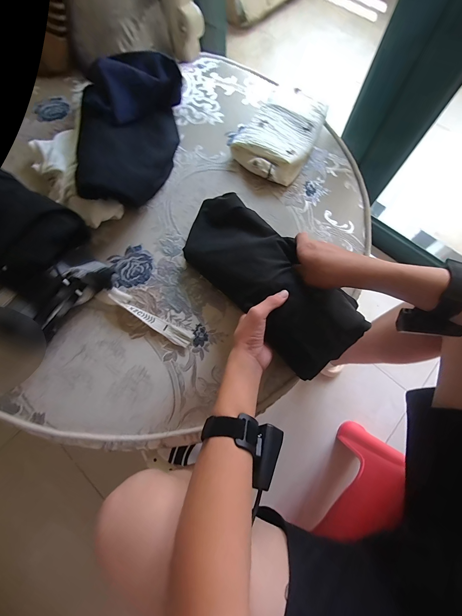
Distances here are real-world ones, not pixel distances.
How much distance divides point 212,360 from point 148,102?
48.9cm

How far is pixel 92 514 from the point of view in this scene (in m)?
0.983

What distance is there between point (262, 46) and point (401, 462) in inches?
73.02

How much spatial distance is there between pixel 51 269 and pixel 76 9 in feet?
1.958

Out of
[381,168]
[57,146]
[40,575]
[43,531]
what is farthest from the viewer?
[381,168]

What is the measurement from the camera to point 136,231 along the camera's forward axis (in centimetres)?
46.6

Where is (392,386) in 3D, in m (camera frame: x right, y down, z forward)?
(0.491, 0.238, 0.787)

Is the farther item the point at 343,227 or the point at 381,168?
the point at 381,168

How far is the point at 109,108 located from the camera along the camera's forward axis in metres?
0.447

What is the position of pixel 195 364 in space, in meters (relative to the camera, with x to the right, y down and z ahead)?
(-0.055, 0.088, 0.402)

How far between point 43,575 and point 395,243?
1.511 meters

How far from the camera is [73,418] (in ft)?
1.261

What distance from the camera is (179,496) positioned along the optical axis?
27.8cm

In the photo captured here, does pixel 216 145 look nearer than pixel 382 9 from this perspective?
Yes

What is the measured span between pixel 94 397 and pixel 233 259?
0.965 feet

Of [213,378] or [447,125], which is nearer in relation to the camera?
[213,378]

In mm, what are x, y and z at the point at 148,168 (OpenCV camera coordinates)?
(-149, -253, 468)

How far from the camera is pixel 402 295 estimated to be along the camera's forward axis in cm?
32.3

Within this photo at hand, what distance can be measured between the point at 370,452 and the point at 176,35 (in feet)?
3.521

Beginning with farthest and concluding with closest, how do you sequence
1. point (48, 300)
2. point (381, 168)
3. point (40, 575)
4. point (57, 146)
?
1. point (381, 168)
2. point (40, 575)
3. point (57, 146)
4. point (48, 300)

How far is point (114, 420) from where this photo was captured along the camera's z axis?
0.384m

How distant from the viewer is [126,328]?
0.410m

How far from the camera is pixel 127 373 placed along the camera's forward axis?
39.5 cm
